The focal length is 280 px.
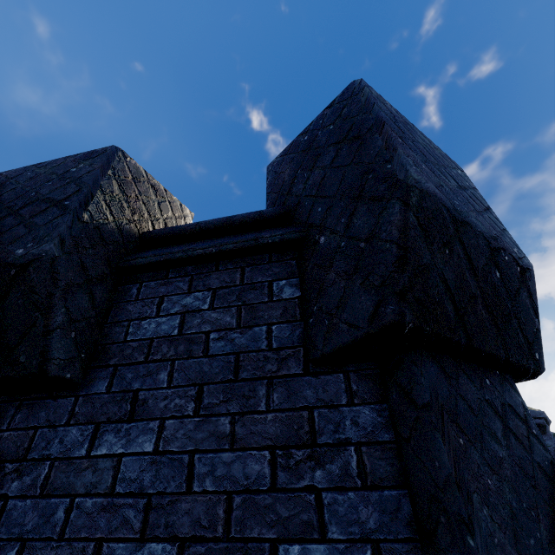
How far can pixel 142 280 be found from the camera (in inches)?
78.6

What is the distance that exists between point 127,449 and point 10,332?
903mm

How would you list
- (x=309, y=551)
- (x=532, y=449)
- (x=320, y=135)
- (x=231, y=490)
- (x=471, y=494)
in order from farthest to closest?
1. (x=320, y=135)
2. (x=532, y=449)
3. (x=231, y=490)
4. (x=309, y=551)
5. (x=471, y=494)

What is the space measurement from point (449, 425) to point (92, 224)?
2.24 m

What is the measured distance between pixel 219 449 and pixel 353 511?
23.6 inches

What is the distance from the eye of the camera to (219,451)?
1.26 m

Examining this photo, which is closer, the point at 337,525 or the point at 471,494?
the point at 471,494

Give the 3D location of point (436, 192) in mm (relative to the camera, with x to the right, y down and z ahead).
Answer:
(771, -414, 1345)

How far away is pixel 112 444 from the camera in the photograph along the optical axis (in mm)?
1382

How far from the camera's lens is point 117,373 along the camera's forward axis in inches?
63.2

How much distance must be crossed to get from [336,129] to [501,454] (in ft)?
6.46

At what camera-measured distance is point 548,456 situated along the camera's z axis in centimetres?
133

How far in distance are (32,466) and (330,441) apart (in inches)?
59.2

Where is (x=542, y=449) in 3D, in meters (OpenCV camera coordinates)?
(1.28, 0.83, 1.34)

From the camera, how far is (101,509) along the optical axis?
1.23 m

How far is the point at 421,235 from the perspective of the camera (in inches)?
47.3

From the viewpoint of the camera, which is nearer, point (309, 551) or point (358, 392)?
point (309, 551)

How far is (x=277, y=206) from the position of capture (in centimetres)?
237

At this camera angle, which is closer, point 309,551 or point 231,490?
point 309,551

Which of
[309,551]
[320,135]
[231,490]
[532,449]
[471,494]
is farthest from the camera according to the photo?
[320,135]

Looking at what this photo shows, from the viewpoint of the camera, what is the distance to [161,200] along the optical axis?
9.09 feet

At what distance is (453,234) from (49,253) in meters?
2.16

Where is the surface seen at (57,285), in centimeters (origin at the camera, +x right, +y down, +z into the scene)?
(-123, 5, 155)
